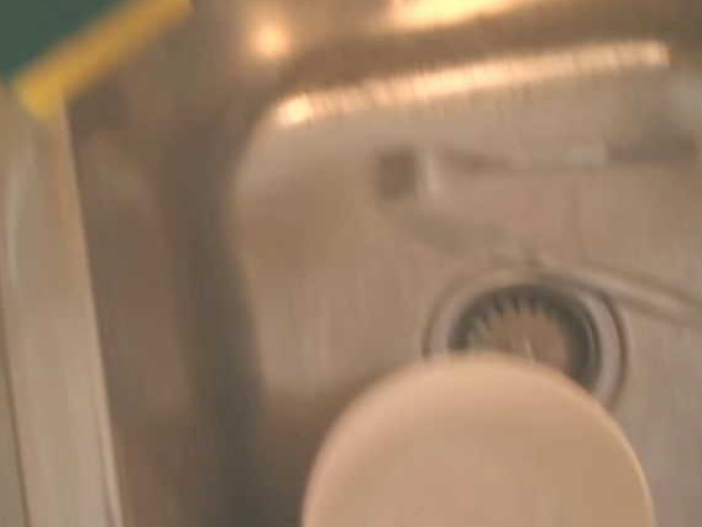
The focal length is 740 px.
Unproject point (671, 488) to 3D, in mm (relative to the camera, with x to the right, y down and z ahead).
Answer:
(195, 136, 449)

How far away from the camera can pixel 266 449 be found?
440 millimetres

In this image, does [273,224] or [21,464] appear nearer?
[21,464]

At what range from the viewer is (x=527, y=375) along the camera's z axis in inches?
13.72

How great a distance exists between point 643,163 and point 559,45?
0.09 meters

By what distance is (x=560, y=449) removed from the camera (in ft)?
1.18

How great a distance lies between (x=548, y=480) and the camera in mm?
364

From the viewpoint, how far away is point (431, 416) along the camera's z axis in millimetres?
363

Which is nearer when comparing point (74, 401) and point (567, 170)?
point (74, 401)

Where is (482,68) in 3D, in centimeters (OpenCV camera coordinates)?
(8.3, -12.3, 46.9)

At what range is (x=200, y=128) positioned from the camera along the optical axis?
0.43 meters

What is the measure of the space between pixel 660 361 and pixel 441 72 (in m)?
0.23

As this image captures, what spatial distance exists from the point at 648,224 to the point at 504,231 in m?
0.09

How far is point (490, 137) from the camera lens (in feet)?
1.53

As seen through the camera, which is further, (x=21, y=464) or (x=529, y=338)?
(x=529, y=338)

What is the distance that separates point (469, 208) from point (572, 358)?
4.42 inches

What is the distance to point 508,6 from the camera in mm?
462

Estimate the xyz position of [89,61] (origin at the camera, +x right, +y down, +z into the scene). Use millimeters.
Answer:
(-81, -63, 234)

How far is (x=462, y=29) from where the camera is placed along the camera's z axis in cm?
46.3

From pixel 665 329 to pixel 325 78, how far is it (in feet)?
0.86

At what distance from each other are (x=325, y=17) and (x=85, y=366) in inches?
11.20
